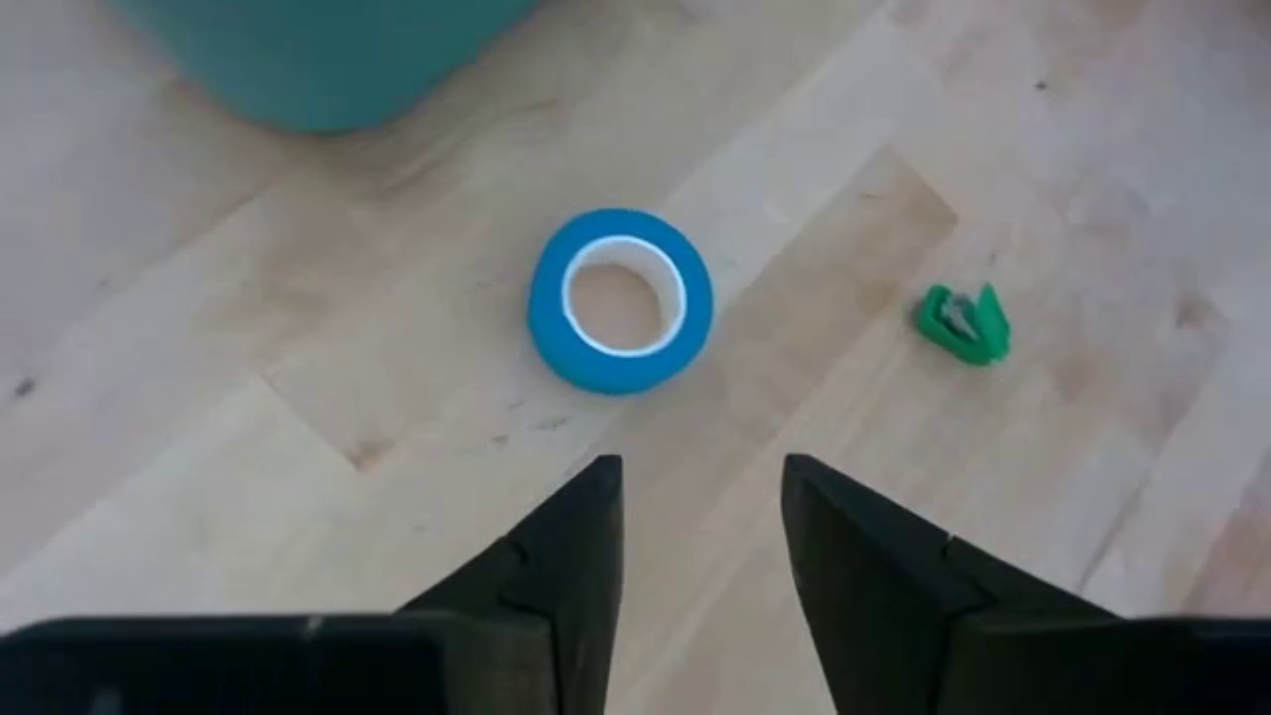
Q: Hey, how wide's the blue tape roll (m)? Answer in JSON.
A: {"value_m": 0.062}
